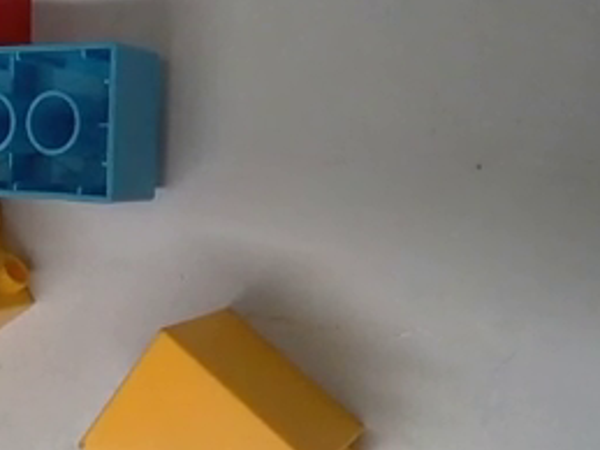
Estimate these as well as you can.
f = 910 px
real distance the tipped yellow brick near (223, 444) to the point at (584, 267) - 7.2 cm
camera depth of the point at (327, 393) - 18.9 cm
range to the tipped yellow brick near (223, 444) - 16.2 cm
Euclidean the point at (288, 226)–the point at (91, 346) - 5.6 cm
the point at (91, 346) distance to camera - 20.6 cm
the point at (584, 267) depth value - 17.4 cm
